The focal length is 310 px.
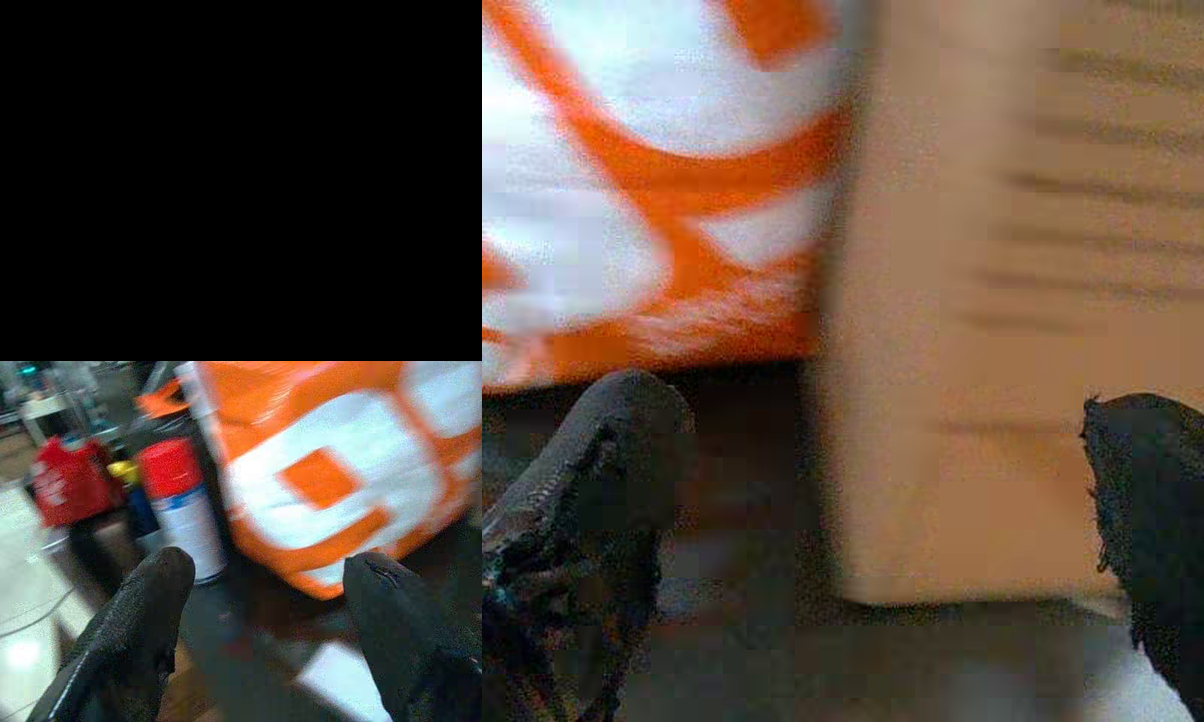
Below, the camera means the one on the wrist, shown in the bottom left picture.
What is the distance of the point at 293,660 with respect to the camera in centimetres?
33.6

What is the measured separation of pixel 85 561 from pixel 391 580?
0.954 m

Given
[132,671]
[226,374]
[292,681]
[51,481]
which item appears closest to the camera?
[132,671]

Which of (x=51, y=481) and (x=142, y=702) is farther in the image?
(x=51, y=481)

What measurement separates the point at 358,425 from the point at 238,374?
0.376ft

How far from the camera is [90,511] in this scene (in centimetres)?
90.5

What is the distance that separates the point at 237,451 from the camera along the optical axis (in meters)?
0.277

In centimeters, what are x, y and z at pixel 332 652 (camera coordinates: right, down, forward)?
(9.5, 12.0, 32.8)

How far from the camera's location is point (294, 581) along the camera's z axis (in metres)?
0.337

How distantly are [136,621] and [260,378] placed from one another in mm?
240

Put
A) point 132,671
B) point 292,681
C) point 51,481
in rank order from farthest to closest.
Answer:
point 51,481 > point 292,681 > point 132,671

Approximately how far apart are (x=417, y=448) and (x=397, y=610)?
0.943 ft

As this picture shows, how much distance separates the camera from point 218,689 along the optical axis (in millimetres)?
340

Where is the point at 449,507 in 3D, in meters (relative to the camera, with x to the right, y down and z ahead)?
(0.236, -0.039, 0.350)

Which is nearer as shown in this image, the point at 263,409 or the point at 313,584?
the point at 263,409

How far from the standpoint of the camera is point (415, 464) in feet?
1.004

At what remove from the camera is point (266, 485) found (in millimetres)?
286

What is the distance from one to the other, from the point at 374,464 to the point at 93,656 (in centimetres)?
29.6

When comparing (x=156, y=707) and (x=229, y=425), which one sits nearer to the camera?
(x=156, y=707)

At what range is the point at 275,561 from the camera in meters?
0.329

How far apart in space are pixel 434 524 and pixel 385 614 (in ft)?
1.129

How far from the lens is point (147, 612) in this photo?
0.068m

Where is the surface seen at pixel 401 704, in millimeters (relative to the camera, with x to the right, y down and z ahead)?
(36, 37, 70)
